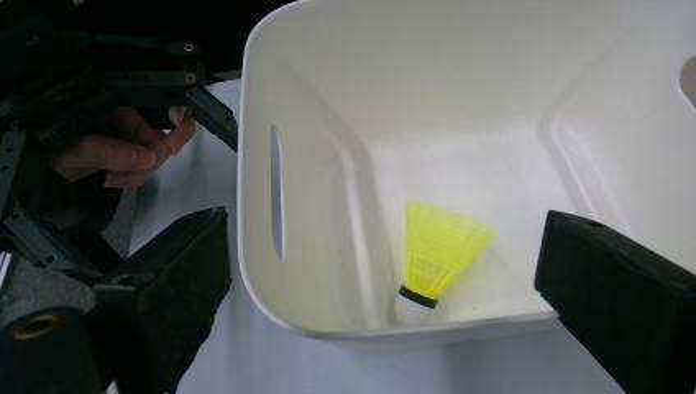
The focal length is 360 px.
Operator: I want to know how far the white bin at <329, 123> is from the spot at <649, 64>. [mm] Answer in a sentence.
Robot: Measured point to point, the white bin at <329, 123> and the spot at <649, 64> are 223 millimetres apart.
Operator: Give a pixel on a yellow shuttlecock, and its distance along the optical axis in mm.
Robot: <440, 250>, 256 millimetres
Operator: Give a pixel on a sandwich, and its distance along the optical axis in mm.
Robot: I don't see the sandwich anywhere in the frame.
